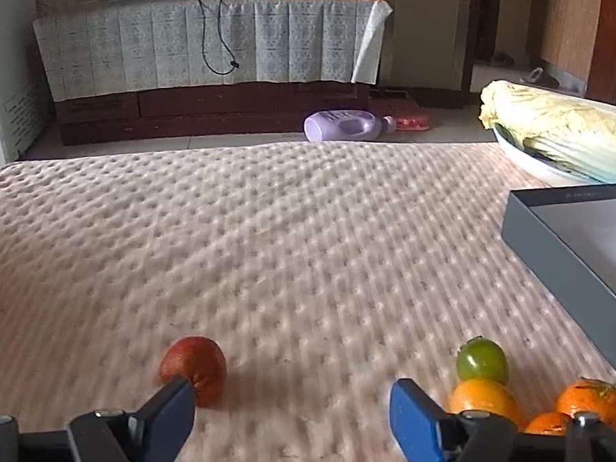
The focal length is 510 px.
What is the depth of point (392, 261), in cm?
35.0
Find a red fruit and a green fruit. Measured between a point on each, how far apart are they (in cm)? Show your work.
Red fruit: pixel (194, 358), depth ≈ 23.5 cm
Green fruit: pixel (480, 358), depth ≈ 24.3 cm
Gap in the image plane ≈ 14.2 cm
Depth gap = 24.3 − 23.5 = 0.8 cm
Total distance = √(gap in the image plane² + depth gap²) = √(14.2² + 0.8²) = 14.2 cm
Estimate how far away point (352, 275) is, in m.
0.335
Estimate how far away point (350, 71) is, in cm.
163.5
